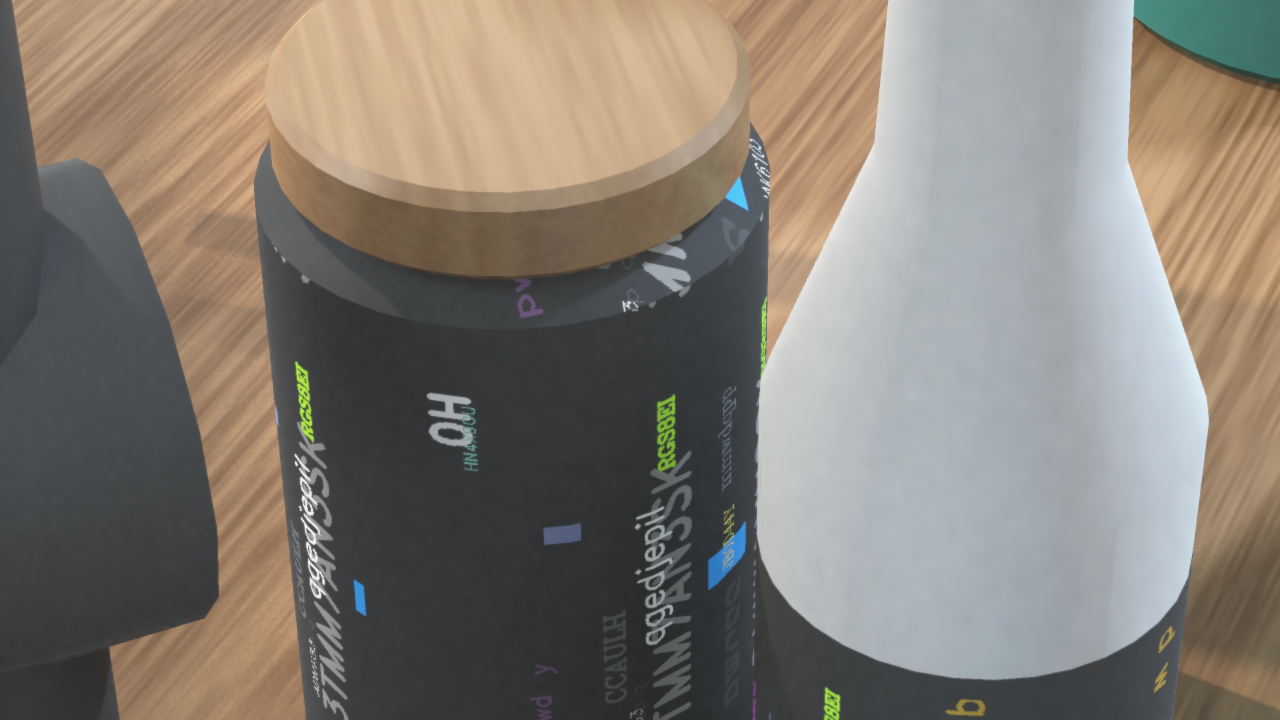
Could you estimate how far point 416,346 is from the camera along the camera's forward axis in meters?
0.46

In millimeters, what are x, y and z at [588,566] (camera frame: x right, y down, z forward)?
(-8, 31, 488)

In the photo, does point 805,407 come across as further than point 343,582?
No

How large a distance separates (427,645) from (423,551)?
19mm

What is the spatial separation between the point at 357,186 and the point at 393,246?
1.0 centimetres

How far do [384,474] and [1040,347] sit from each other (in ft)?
0.39

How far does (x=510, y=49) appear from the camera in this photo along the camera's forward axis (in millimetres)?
480

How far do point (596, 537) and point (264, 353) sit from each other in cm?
20.2

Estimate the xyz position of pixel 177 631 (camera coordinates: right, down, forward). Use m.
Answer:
(-0.086, 0.051, 0.604)

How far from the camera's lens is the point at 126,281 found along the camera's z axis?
1.329 feet

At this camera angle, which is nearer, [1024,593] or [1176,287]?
[1024,593]

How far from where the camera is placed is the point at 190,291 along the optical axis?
0.69 metres

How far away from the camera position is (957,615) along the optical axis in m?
0.42

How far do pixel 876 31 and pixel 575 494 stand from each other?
0.31 m

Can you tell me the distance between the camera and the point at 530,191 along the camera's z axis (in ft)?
1.48

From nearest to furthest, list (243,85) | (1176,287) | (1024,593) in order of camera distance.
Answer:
(1024,593) → (1176,287) → (243,85)

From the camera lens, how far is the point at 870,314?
0.41m

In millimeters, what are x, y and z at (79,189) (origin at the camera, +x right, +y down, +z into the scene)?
(-72, -22, 416)

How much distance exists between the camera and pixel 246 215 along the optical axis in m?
0.71

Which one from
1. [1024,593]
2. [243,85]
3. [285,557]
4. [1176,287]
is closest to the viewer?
[1024,593]

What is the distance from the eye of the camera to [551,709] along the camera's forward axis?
50.4 cm

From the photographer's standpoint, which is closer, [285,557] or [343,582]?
[343,582]

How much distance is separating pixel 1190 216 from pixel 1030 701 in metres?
0.30
